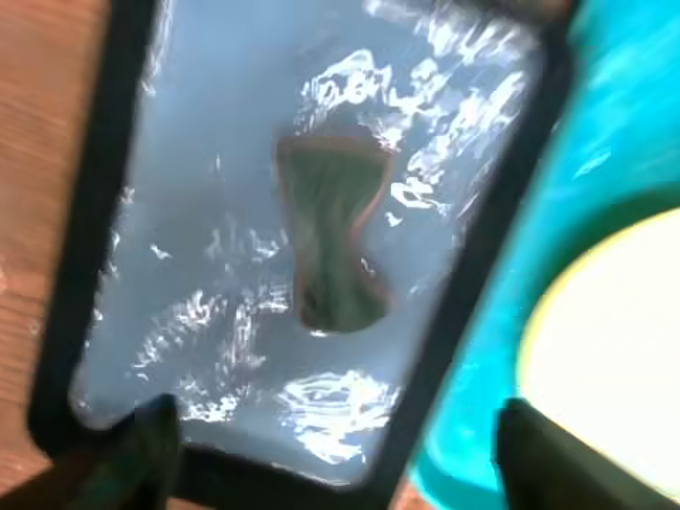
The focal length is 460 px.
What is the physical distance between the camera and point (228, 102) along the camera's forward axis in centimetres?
21.8

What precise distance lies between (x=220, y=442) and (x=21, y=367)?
0.121m

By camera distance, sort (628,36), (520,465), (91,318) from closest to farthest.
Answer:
(520,465), (628,36), (91,318)

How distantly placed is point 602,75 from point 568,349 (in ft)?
0.451

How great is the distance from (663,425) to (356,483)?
17.6 cm

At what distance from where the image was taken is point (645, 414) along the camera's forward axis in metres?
0.253

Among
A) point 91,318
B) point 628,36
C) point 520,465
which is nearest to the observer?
point 520,465

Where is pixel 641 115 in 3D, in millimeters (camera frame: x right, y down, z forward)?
(143, -66, 216)

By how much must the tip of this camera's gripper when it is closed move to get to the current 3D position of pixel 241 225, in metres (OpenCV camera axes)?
(-0.049, -0.049, 0.137)

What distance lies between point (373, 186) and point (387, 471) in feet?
0.543

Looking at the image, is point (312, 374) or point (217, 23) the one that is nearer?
point (217, 23)

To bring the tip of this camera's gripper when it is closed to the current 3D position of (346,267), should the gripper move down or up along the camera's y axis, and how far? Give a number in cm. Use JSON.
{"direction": "up", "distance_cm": 2.8}

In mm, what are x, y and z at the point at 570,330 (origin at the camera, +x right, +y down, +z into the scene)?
(122, 40, 241)

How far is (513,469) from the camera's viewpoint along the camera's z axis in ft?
0.282

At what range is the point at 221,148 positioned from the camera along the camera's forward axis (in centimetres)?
22.3

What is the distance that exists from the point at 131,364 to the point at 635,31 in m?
0.300

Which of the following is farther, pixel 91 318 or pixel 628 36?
pixel 91 318

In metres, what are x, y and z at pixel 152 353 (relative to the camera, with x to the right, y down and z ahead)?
(-0.102, 0.054, 0.250)

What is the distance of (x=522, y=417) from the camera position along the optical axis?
0.084 m

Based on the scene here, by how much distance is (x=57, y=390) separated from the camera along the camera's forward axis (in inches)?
10.06

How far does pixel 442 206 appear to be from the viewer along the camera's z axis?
8.95 inches

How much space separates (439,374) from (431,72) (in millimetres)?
152

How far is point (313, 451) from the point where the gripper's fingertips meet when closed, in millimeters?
184

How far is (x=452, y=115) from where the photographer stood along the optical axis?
21.7 centimetres

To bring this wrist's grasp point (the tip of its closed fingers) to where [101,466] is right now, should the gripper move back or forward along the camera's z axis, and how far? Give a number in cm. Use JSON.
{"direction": "back", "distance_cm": 3.2}

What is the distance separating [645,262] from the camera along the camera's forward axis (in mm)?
231

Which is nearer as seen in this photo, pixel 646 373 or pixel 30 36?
pixel 30 36
